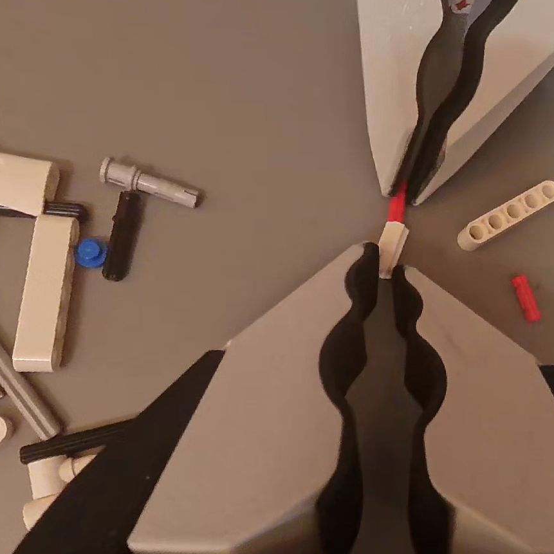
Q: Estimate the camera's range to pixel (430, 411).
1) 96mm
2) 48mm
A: 1
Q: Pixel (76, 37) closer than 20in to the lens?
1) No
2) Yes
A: 2
